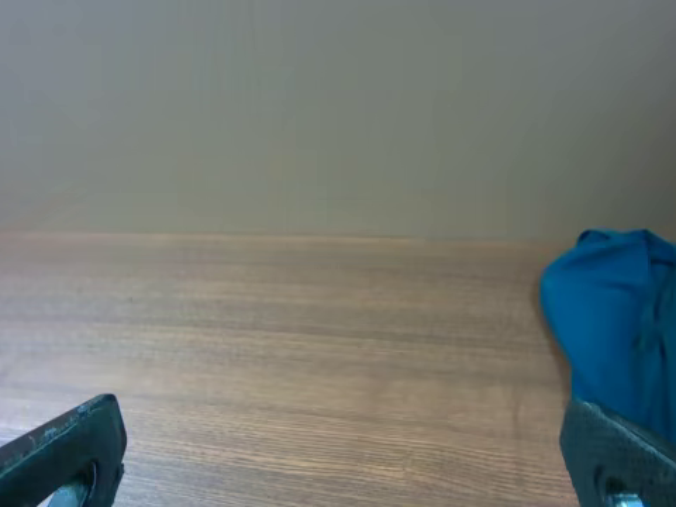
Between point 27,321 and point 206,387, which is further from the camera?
point 27,321

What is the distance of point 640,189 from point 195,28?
57.2 centimetres

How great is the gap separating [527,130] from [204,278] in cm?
42.4

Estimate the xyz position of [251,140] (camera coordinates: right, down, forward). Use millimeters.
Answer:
(-113, -149, 602)

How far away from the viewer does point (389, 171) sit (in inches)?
23.15

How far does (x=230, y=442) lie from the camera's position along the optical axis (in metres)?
0.327

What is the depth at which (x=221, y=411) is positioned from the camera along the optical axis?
1.164 ft

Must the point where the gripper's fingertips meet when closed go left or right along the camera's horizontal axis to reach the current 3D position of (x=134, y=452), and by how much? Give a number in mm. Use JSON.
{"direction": "left", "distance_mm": 147}

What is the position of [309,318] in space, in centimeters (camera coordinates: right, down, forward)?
(-2.9, 6.6, 46.3)

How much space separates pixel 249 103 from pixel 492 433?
1.528 ft

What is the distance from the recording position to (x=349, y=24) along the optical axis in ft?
1.688

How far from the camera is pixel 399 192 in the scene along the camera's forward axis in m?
0.599

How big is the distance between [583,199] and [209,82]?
0.491 meters

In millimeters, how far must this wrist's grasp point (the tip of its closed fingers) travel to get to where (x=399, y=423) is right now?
256

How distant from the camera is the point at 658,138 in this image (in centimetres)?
51.1

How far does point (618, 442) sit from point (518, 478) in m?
0.245

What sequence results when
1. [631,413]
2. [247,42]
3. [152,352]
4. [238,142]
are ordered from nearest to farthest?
[631,413], [152,352], [247,42], [238,142]

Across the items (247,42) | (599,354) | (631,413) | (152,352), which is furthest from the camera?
(247,42)

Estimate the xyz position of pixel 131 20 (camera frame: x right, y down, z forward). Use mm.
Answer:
(-250, -283, 557)

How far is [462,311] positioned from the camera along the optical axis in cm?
45.5

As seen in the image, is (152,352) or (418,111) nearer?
(152,352)

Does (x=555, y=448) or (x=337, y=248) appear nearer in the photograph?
(x=555, y=448)

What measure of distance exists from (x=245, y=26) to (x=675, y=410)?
553mm

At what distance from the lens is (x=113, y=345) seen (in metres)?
0.444

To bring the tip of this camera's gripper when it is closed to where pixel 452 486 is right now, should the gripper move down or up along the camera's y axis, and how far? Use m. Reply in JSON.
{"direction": "down", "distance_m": 0.111}

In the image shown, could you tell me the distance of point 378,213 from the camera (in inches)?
24.34

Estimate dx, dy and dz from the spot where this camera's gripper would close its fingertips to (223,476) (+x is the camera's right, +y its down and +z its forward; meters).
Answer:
(-0.078, 0.112, 0.207)
